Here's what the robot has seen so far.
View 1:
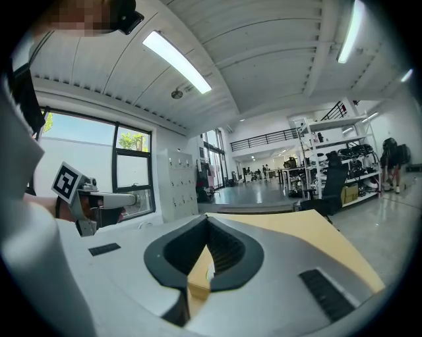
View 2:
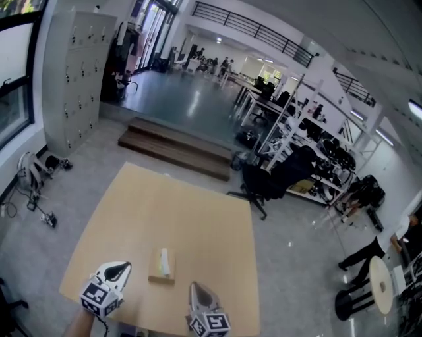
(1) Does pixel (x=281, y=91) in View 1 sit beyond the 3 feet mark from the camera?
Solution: Yes.
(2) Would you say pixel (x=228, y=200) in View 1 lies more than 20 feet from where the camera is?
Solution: No.
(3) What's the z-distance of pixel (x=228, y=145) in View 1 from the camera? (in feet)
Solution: 16.0
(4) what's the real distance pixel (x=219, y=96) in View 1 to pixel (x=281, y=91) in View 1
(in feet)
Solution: 4.8
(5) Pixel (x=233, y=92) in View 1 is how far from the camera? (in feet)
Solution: 5.9
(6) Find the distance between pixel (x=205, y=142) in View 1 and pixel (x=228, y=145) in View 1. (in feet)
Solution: 4.0
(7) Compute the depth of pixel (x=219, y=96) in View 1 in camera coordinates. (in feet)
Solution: 6.1
